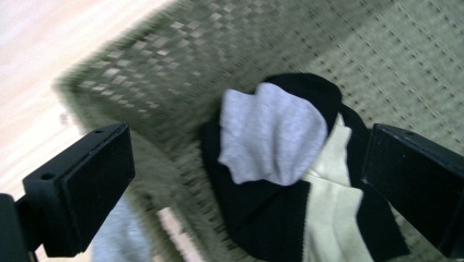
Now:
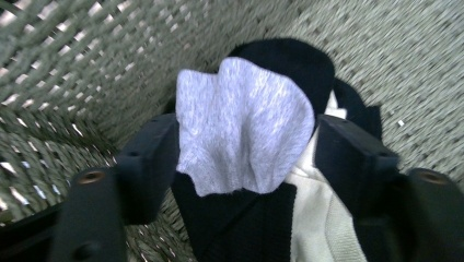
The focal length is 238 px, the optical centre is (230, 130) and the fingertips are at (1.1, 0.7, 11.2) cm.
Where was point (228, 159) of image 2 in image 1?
[263, 153]
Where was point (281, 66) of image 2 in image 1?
[303, 92]
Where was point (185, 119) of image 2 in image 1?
[229, 124]
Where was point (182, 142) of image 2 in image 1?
[224, 142]
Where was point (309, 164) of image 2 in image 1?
[320, 167]
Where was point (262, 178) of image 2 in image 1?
[284, 173]
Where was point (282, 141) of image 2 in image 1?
[302, 147]
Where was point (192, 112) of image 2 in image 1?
[234, 120]
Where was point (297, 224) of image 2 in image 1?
[310, 216]
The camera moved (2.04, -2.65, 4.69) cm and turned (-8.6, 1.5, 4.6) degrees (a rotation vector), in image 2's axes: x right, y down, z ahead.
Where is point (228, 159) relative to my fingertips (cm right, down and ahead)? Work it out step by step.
Same point in image 1: (263, 153)
Lens distortion: small
With the camera's turn undone = (263, 153) rotated by (8.6, -1.5, -4.6) degrees = (257, 115)
Shift in y = 115 - 159 = -44 px
Pixels from centre = 115 - 130 = -15 px
Depth = (focal length · move down - pixels from centre · move ahead) / shift = (238 · (-2.65) - (-15) · 4.69) / (-44) = (-630.7 - (-70.35)) / (-44) = -560.35 / (-44) = 12.7 cm
Right of the camera = (x - centre x) · depth / focal length = (228 - 230) · 12.7 / 238 = -0.1 cm
Down from the camera = (y - centre y) · depth / focal length = (159 - 130) · 12.7 / 238 = 1.5 cm
Offset = (right, down, depth) - fingertips = (-0.1, 1.5, 12.7) - (1.1, 0.7, 11.2) = (-1.2, 0.8, 1.5) cm
Would closing now pinch that exact spot? maybe
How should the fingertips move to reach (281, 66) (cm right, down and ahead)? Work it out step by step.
Same point in image 1: (303, 92)
Lens distortion: small
With the camera's turn undone = (303, 92) rotated by (8.6, -1.5, -4.6) degrees = (294, 49)
Shift in y = 49 - 66 = -17 px
Pixels from centre = 49 - 130 = -81 px
Depth = (focal length · move down - pixels from centre · move ahead) / shift = (238 · (-2.65) - (-81) · 4.69) / (-17) = (-630.7 - (-379.89)) / (-17) = -250.81 / (-17) = 14.8 cm
Right of the camera = (x - centre x) · depth / focal length = (281 - 230) · 14.8 / 238 = 3.2 cm
Down from the camera = (y - centre y) · depth / focal length = (66 - 130) · 14.8 / 238 = -4.0 cm
Offset = (right, down, depth) - fingertips = (3.2, -4.0, 14.8) - (1.1, 0.7, 11.2) = (2.1, -4.7, 3.6) cm
Would closing now pinch that exact spot? no
